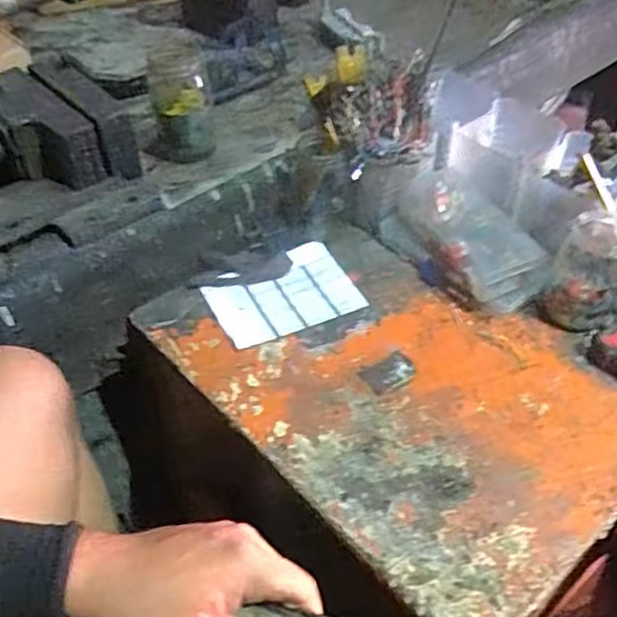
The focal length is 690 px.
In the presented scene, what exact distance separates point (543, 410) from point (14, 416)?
1.428 feet

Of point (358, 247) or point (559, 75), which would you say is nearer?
point (358, 247)

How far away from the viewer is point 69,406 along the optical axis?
0.558 meters

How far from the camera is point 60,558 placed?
0.421 m

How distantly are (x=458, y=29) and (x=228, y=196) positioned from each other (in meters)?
0.416

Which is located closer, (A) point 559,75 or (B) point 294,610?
(B) point 294,610

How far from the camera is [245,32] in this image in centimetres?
88.6

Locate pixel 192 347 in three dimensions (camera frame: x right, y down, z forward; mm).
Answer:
(-110, 39, 656)

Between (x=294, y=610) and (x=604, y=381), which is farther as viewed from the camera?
(x=604, y=381)

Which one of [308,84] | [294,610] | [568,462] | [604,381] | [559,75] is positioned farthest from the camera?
[559,75]

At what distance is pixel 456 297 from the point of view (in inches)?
27.45

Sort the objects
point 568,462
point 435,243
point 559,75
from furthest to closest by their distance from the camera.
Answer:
1. point 559,75
2. point 435,243
3. point 568,462

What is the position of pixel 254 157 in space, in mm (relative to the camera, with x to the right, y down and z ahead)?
(-58, -159, 746)

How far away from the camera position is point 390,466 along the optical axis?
0.561m

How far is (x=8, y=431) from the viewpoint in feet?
1.688

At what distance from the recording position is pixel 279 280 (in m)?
0.714

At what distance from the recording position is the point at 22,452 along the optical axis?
513 millimetres

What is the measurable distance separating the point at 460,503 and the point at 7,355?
37.8 cm

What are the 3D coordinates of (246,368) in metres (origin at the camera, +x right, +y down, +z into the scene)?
(-0.057, 0.056, 0.632)

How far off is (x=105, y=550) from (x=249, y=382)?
0.785 feet

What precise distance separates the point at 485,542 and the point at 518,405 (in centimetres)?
13.7

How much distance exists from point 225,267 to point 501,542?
0.385 m

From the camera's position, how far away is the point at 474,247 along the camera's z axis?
27.36 inches
